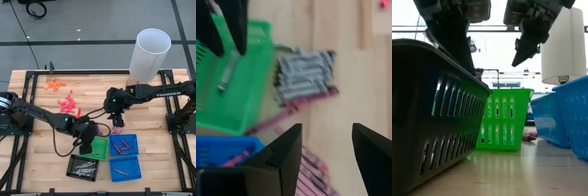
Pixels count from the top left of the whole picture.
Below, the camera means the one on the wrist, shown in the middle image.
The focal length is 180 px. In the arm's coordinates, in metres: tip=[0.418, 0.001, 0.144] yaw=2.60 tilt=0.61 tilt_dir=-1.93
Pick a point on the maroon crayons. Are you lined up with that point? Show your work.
Maroon crayons: pixel (311, 171)
Spot straight below the gripper: (332, 136)
Error right in the image ≈ -0.030 m
Error up in the image ≈ -0.047 m
Image right, in the arm's axes = (cos(yaw), sin(yaw)) = (cos(2.60), sin(2.60)) = (-0.857, 0.516)
Image up, in the arm's axes = (-sin(yaw), cos(yaw)) = (-0.516, -0.857)
Move = error right × image right + error up × image up = -0.030 × (-0.857, 0.516) + (-0.047) × (-0.516, -0.857) = (0.050, 0.025) m
Target = tip + move = (0.418, 0.001) + (0.050, 0.025) = (0.468, 0.026) m
Length of the move = √(0.050² + 0.025²) = 0.056 m
Lined up (within 0.02 m)? 0.056 ≥ 0.02, so no
